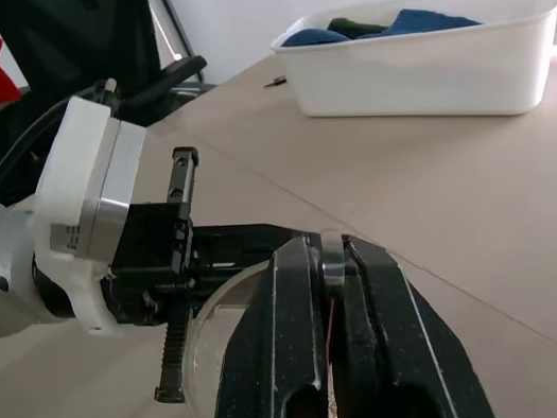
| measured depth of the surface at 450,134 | 39 cm |
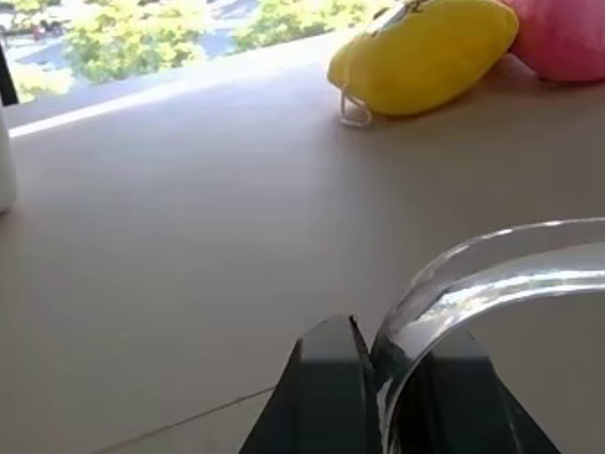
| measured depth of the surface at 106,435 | 19 cm |
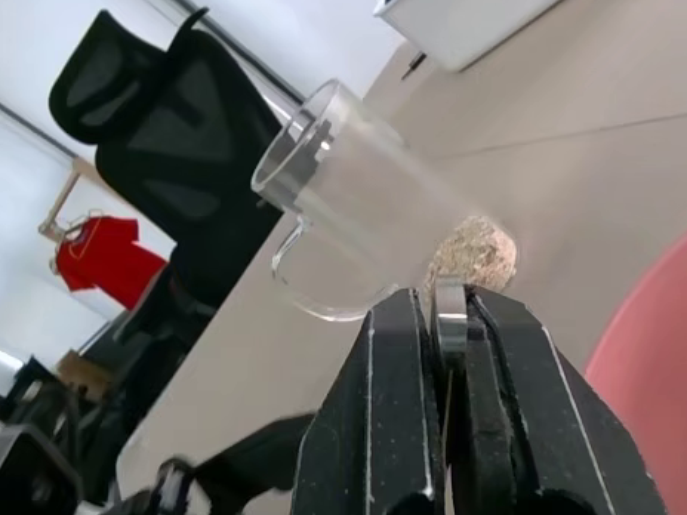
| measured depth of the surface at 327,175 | 25 cm |
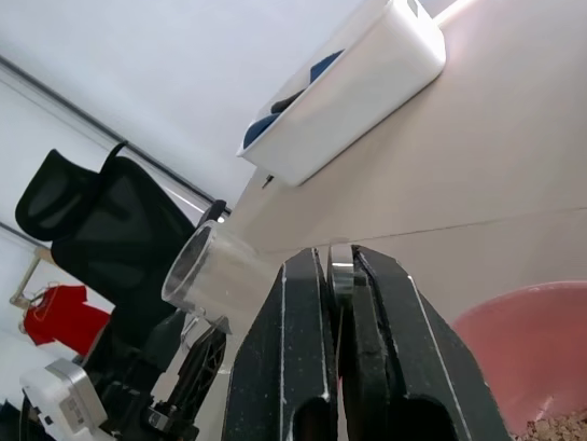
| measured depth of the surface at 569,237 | 22 cm |
